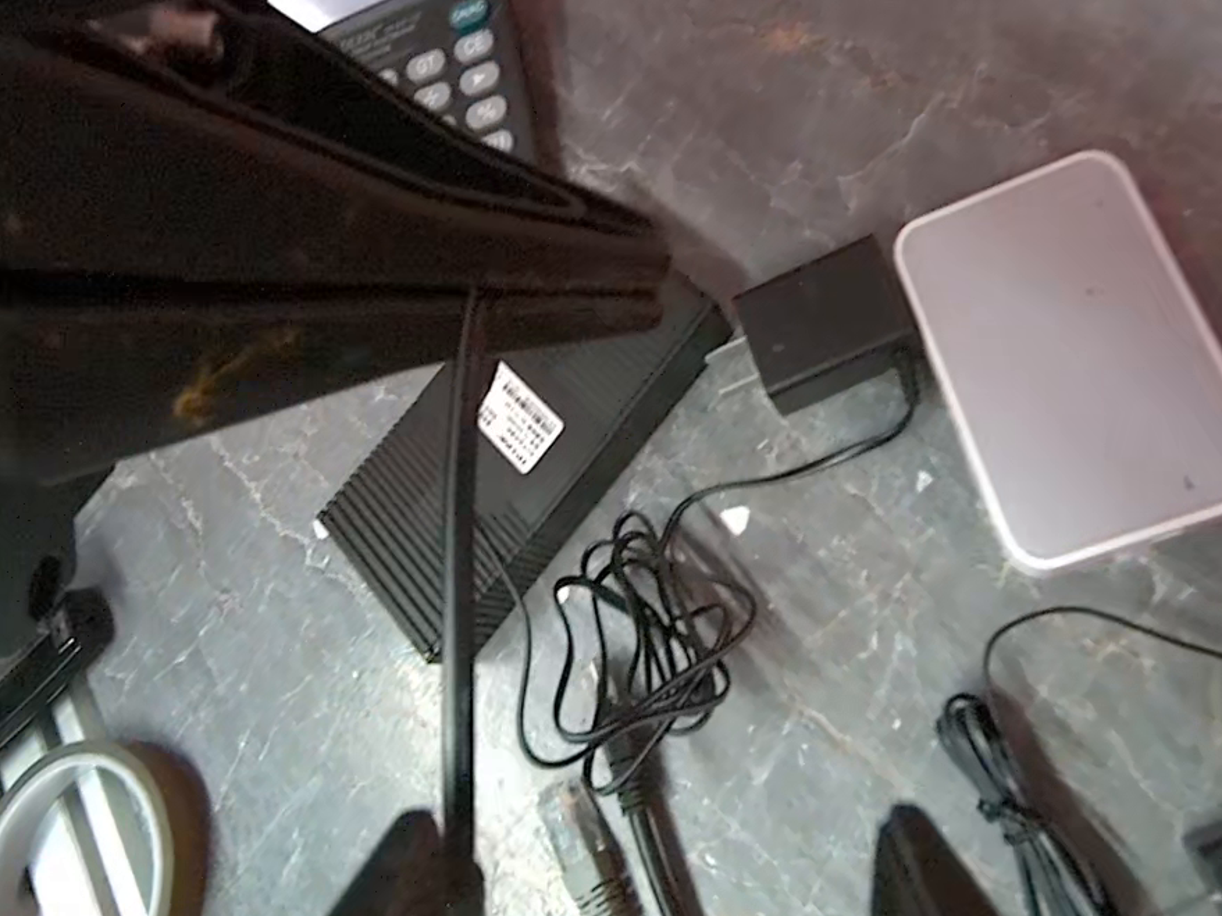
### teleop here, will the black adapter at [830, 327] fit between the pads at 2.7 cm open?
no

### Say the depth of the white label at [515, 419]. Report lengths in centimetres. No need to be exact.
31 cm

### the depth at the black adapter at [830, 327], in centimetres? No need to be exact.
29 cm

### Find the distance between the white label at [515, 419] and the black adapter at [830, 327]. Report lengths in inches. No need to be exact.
4 in

